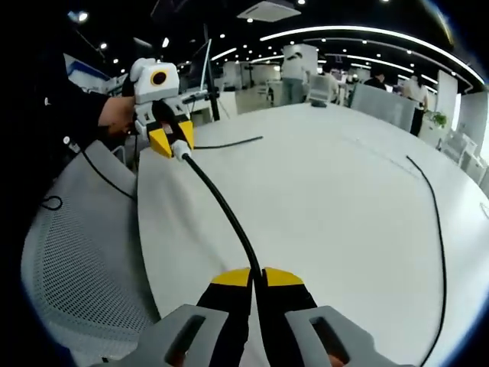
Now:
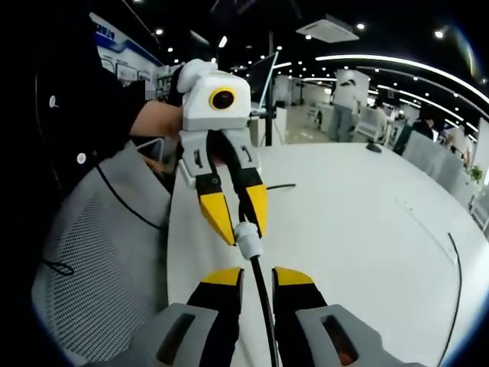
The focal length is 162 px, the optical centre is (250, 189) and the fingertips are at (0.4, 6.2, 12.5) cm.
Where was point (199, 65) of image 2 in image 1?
[143, 61]
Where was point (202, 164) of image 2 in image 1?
[150, 118]
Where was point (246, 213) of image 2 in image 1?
[178, 138]
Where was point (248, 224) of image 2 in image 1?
[179, 141]
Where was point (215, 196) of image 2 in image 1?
[159, 130]
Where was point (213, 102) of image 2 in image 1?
[153, 80]
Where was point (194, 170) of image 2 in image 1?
[145, 123]
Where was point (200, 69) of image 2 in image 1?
[144, 63]
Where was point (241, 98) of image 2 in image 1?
[171, 74]
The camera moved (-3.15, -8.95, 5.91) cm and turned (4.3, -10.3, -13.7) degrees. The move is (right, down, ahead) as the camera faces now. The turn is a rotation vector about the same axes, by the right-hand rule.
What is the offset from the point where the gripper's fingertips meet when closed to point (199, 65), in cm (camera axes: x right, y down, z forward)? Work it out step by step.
In image 1: (143, 61)
Lens distortion: too large to triangulate
Depth by eye ≈ 13.2 cm
Right of the camera ≈ -5.6 cm
Down from the camera ≈ -13.6 cm
Offset = (right, down, depth) - fingertips = (-5.6, -13.6, 13.2) - (0.4, 6.2, 12.5) = (-6.0, -19.8, 0.7) cm
Would the fingertips close on that exact spot? no
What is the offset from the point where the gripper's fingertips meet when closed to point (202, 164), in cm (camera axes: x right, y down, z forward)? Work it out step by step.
In image 1: (150, 118)
Lens distortion: too large to triangulate
Depth by eye ≈ 15.1 cm
Right of the camera = (x - centre x) · depth / focal length = (202 - 250) · 15.1 / 162 = -4.5 cm
Down from the camera = (y - centre y) · depth / focal length = (164 - 189) · 15.1 / 162 = -2.3 cm
Offset = (right, down, depth) - fingertips = (-4.5, -2.3, 15.1) - (0.4, 6.2, 12.5) = (-4.9, -8.5, 2.6) cm
Would the fingertips close on that exact spot? no
